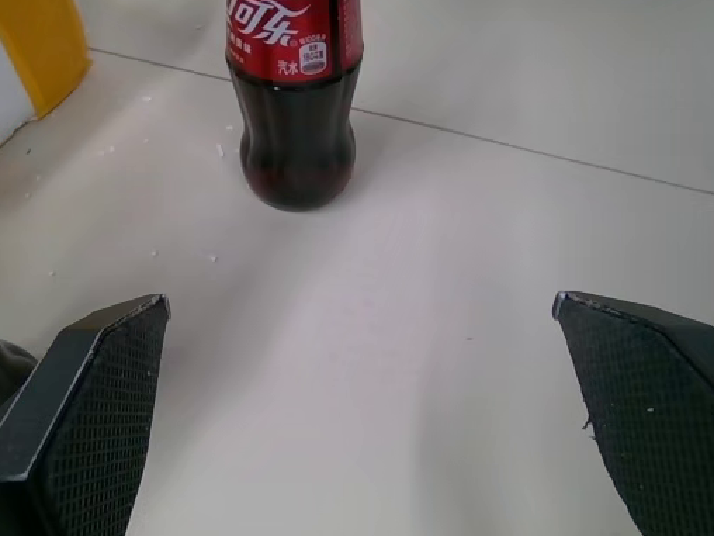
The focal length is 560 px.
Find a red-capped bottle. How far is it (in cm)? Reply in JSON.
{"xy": [294, 13], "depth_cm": 19.6}
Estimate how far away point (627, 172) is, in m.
0.294
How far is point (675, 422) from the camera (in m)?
0.070
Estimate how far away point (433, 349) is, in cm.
23.8
